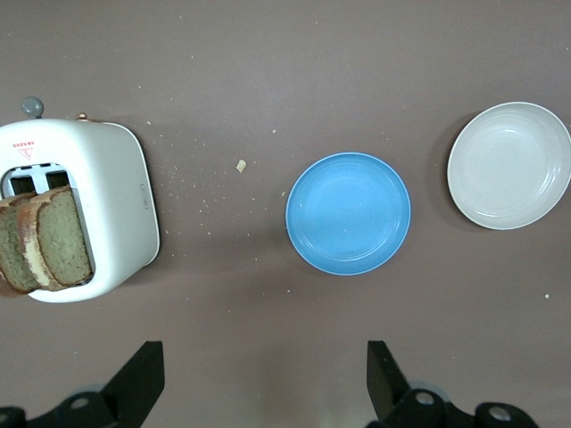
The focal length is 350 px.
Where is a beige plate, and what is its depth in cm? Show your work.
Position in the image: (509, 165)
Endpoints: (508, 102), (508, 229)
Size in the image = 229 - 102 = 127 px
True size: about 19.8 cm
Depth = focal length * true size / size in the image = 350 * 19.8 / 127 = 54.6 cm
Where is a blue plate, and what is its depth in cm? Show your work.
Position in the image: (347, 211)
Endpoints: (285, 214), (410, 214)
Size in the image = 410 - 285 = 125 px
True size: about 20.0 cm
Depth = focal length * true size / size in the image = 350 * 20.0 / 125 = 56.0 cm
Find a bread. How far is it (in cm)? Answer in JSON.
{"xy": [48, 240], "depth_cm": 35.6}
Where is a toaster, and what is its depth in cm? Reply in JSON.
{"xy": [121, 201], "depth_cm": 44.7}
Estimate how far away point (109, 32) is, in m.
0.512
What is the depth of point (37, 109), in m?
0.400
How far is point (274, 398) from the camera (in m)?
0.636
